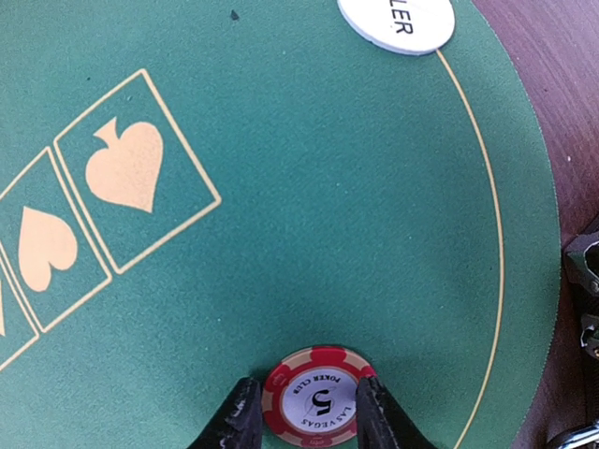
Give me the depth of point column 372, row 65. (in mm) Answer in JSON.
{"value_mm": 98}
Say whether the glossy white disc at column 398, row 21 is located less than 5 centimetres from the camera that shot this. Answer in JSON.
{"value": false}
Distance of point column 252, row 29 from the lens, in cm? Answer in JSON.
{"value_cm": 9.4}
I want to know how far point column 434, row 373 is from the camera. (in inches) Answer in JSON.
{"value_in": 3.9}
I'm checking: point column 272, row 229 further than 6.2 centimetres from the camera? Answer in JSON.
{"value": true}
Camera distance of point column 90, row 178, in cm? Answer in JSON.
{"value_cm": 8.9}
